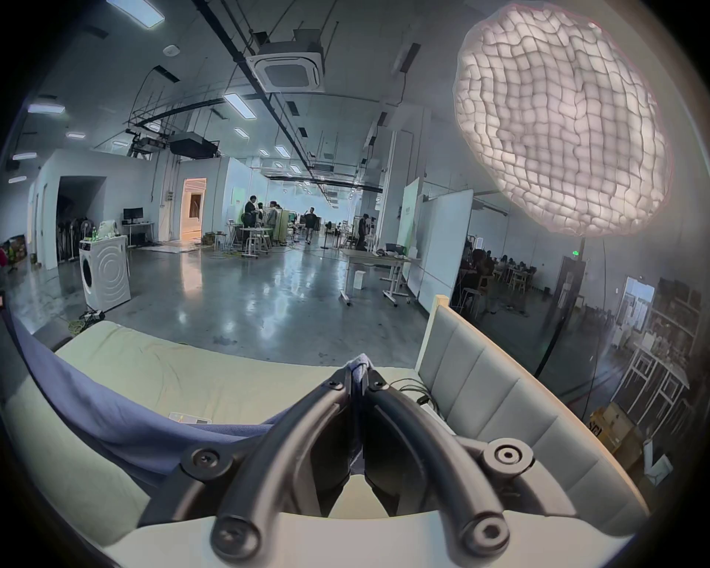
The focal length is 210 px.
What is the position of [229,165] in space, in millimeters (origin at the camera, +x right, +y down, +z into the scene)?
(-3926, -3743, 5163)

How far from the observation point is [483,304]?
3736 millimetres

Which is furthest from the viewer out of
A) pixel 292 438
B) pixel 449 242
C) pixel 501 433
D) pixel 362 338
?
pixel 449 242

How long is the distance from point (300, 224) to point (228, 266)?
9.119ft

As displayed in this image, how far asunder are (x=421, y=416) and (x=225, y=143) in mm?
8051

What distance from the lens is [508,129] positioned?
1.520 feet

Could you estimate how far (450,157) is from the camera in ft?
17.128

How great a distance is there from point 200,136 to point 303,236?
4719 mm

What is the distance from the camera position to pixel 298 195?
6.118 metres

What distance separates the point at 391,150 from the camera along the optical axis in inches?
199.80

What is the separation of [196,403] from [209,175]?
7233 millimetres

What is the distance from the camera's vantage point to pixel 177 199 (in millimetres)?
4904

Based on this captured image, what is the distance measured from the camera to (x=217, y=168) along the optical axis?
507.1cm

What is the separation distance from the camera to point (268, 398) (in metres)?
0.659

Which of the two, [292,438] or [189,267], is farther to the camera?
[189,267]

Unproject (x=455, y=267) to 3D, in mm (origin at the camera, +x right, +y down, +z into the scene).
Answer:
(1213, -209, 2359)

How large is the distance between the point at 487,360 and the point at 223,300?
9.430ft

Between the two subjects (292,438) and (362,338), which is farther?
(362,338)

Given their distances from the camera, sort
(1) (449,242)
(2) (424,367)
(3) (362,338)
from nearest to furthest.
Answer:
(2) (424,367), (3) (362,338), (1) (449,242)

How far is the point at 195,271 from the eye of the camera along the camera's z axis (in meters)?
3.311

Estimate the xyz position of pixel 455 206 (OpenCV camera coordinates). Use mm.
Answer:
(1309, -1021, 2431)

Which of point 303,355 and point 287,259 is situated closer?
point 303,355

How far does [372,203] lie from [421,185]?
3.027 m
